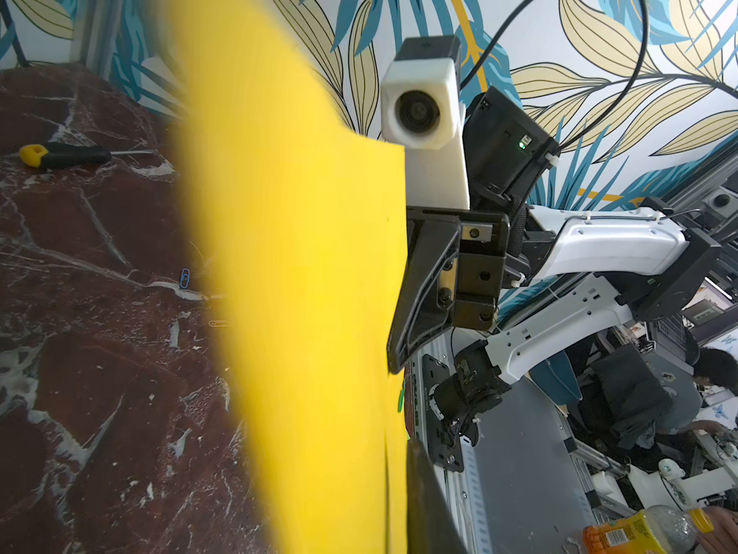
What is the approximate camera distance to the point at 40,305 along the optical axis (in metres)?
0.320

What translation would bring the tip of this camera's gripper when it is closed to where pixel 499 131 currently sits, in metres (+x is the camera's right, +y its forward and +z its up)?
(0.083, 0.113, 0.145)

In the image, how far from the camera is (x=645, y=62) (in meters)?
0.497

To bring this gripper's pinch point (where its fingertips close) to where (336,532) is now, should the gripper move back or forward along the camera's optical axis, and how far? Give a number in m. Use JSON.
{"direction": "back", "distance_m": 0.035}

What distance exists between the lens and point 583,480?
0.717m

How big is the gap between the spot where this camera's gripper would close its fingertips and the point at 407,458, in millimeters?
9

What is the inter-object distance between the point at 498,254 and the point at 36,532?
1.184 feet

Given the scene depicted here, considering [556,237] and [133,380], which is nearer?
[556,237]

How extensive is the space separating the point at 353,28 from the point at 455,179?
48.9cm

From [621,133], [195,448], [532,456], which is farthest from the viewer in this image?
[532,456]

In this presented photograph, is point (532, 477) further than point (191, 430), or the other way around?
point (532, 477)

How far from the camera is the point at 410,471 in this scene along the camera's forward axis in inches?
3.13

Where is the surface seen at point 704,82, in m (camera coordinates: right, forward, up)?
(0.604, 0.504, 0.328)

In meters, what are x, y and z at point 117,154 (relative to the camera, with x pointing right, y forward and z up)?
(-0.361, 0.482, 0.166)

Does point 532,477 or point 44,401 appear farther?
point 532,477

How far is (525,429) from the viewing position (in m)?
0.703

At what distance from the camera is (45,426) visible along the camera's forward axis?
10.73 inches

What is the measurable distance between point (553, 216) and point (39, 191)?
0.567 m

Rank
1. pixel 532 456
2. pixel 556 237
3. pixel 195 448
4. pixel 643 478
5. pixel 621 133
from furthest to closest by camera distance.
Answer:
pixel 643 478
pixel 532 456
pixel 621 133
pixel 195 448
pixel 556 237

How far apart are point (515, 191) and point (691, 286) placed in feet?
0.926

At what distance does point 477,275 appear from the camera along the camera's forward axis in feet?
0.582

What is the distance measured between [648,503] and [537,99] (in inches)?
39.28

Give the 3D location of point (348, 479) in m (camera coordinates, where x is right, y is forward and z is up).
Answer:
(-0.004, 0.069, -0.042)

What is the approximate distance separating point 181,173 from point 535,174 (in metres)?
0.541

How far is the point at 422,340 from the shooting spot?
163 mm

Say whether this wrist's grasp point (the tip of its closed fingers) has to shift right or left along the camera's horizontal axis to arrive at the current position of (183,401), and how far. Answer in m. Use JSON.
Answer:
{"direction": "left", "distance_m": 0.198}

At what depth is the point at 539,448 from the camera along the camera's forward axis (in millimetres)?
689
